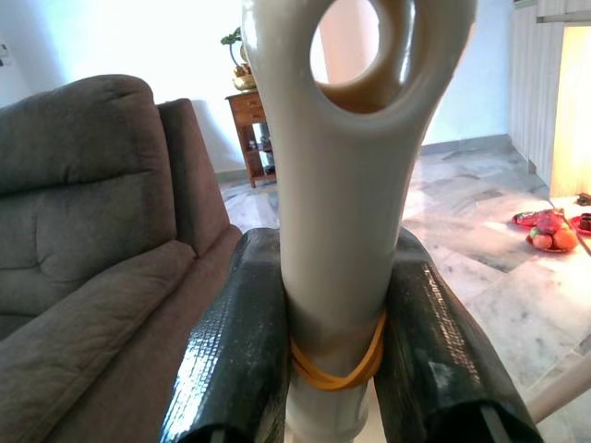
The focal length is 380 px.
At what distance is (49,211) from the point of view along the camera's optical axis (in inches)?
34.37

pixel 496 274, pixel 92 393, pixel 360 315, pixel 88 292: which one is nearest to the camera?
pixel 360 315

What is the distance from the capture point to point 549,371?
3.177ft

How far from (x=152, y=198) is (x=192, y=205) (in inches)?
4.34

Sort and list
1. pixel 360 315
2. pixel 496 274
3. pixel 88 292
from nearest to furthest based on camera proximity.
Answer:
pixel 360 315, pixel 88 292, pixel 496 274

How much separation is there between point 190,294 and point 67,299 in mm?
244

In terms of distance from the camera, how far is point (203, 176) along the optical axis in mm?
975

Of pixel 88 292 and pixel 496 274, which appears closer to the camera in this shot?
pixel 88 292

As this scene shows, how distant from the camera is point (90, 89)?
0.821m

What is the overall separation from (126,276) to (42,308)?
0.293 metres

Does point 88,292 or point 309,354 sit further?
point 88,292

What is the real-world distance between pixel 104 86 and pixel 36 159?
0.231 metres

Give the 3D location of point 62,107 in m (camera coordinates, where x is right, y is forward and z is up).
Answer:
(-0.512, 0.818, 0.245)

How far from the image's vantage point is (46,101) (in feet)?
2.729

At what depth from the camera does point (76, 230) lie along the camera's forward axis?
2.766 feet

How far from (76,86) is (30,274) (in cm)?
46.1

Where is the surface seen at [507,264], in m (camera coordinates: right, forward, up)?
(0.784, 1.406, -0.166)

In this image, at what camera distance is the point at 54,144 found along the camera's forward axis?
2.725ft

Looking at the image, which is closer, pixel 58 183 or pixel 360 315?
pixel 360 315

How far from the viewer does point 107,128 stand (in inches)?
31.98

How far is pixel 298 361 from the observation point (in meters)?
0.069

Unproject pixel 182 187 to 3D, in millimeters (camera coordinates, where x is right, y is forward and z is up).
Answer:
(-282, 921, 79)

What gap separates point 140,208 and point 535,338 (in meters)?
1.117
